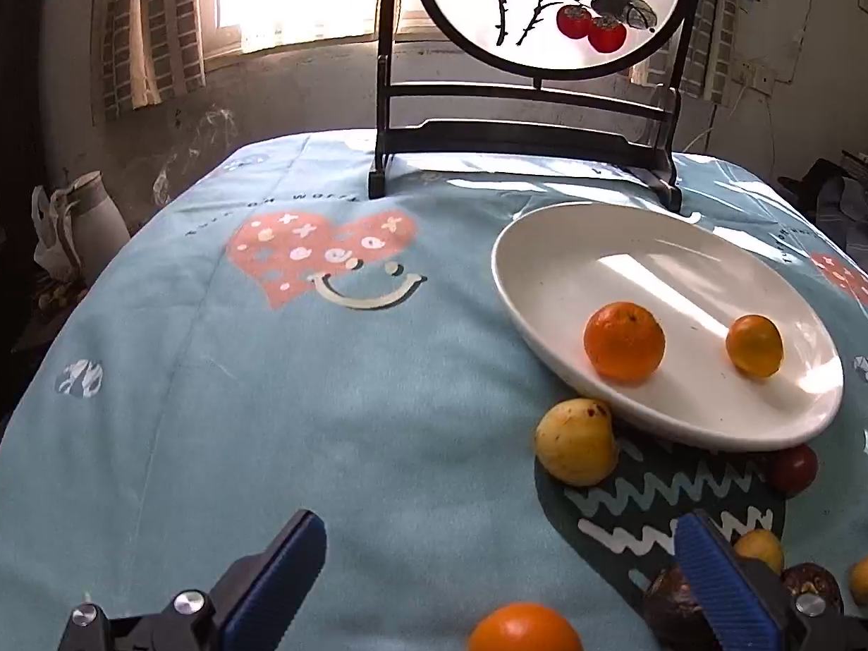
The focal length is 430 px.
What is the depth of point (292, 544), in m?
0.089
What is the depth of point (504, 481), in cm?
19.5
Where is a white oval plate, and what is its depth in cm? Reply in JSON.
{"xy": [563, 261], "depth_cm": 31.4}
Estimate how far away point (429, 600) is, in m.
0.152
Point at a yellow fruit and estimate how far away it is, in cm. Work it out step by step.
Position in the image: (575, 442)
Opposite edges: (566, 400), (583, 486)
Size in pixels = √((583 − 566)² + (486 − 400)²) = 88 px
True size ≈ 3.9 cm
Depth = focal length × true size ÷ size in pixels = 430 × 3.9 ÷ 88 = 19.1 cm
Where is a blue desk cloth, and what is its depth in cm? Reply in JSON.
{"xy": [202, 401], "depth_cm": 19.4}
